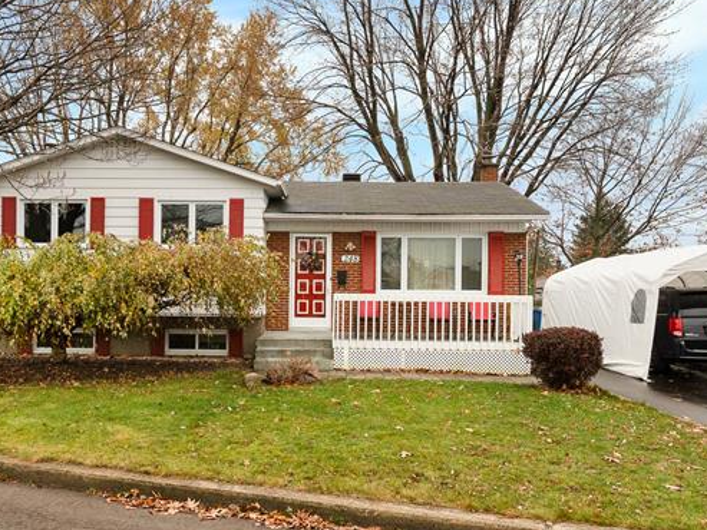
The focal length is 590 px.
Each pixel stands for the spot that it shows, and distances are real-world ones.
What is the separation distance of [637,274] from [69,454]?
459 inches

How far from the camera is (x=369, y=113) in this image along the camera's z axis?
26.4 m

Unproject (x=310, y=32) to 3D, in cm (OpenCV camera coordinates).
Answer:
(-188, -1012, 2550)

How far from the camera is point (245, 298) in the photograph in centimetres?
1063

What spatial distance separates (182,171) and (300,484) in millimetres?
9155

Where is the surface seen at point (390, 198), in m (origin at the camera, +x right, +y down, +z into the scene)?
(0.93, -1.68, 14.88)

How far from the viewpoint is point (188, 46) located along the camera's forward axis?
23075 mm

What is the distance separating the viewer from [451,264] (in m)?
13.7

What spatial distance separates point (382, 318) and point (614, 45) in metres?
18.1

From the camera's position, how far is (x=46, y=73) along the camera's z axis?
10.7 m

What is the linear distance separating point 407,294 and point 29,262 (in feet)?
22.6

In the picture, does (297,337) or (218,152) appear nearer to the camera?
(297,337)

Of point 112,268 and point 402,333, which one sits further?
point 402,333

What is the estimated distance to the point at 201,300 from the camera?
10.6 metres

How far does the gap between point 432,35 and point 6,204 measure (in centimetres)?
1887

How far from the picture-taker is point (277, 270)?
11.4 meters

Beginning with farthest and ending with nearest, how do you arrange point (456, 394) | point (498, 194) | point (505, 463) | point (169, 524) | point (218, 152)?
1. point (218, 152)
2. point (498, 194)
3. point (456, 394)
4. point (505, 463)
5. point (169, 524)

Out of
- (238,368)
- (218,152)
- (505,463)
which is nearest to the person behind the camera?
(505,463)

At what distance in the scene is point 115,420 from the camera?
6.90 metres

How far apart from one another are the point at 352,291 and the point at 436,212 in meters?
2.61

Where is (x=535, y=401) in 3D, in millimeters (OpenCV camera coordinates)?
(2630, 1980, 8678)

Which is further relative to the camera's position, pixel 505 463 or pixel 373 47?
pixel 373 47

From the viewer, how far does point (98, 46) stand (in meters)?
10.9
